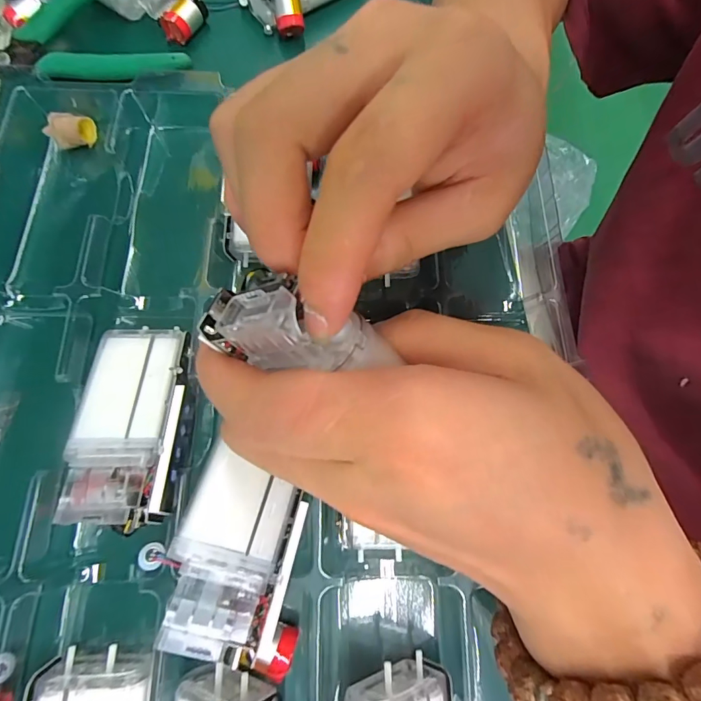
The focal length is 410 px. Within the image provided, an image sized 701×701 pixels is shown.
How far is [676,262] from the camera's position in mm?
240

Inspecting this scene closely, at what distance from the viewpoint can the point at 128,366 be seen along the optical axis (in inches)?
7.17

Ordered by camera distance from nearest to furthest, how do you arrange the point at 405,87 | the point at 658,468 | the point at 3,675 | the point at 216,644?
1. the point at 405,87
2. the point at 216,644
3. the point at 3,675
4. the point at 658,468

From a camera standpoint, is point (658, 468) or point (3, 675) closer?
point (3, 675)

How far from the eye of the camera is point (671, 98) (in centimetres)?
21.2

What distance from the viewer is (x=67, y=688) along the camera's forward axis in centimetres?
15.7

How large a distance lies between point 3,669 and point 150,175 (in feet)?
0.78

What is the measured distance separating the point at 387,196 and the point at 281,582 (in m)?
0.14

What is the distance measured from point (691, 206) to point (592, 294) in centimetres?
8.9

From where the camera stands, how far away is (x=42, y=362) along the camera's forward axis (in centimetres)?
22.2

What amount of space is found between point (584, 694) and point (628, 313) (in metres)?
0.23

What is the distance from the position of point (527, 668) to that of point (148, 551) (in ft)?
0.44

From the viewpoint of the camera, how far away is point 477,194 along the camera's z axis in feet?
0.40

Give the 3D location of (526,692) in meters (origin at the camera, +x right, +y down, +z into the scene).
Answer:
(0.051, 0.097, 0.125)

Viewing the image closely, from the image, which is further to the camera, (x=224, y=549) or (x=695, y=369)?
(x=695, y=369)

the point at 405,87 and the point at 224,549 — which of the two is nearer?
the point at 405,87

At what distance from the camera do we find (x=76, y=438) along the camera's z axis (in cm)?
16.8

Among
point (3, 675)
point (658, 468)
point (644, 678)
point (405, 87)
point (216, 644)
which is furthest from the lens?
point (658, 468)

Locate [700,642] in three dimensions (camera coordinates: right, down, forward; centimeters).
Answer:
(8.6, 7.0, 10.5)

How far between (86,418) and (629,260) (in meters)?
0.32

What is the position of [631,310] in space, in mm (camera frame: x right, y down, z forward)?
(190, -29, 270)

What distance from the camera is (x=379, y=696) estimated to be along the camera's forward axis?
0.498 feet

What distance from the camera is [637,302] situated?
0.27m
